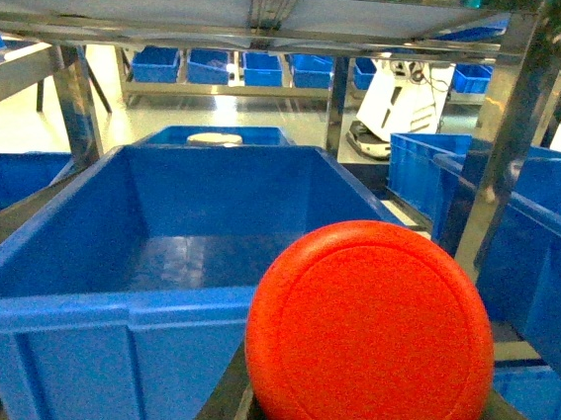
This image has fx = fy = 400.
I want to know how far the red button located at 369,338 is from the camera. 6.1 centimetres or so.
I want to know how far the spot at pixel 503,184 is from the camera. 36.6 centimetres or so.
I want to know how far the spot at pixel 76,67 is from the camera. 95.7 centimetres or so.
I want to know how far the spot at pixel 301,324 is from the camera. 6.1 centimetres or so.
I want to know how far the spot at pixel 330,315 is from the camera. 6.1 centimetres or so.
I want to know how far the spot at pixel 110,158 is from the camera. 60.1 centimetres or so.
